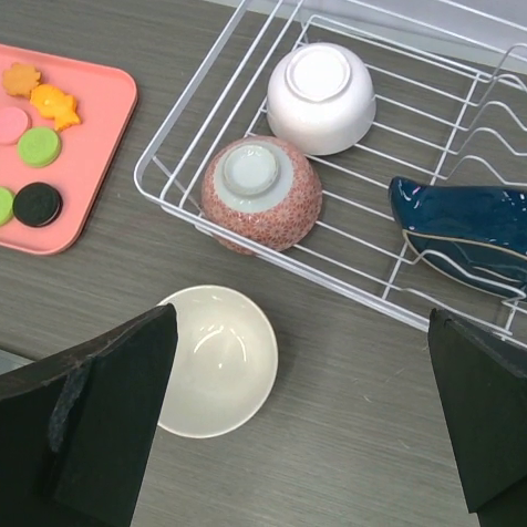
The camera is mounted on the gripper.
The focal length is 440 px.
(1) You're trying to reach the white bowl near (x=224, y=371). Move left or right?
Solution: Left
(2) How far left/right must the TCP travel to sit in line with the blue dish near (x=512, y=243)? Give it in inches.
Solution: 6 inches right
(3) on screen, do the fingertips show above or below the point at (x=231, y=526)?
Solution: Above
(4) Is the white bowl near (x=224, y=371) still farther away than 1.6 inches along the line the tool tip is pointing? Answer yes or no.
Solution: Yes
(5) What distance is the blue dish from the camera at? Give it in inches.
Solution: 12 inches
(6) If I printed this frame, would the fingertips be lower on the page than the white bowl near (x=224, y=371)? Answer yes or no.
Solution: No
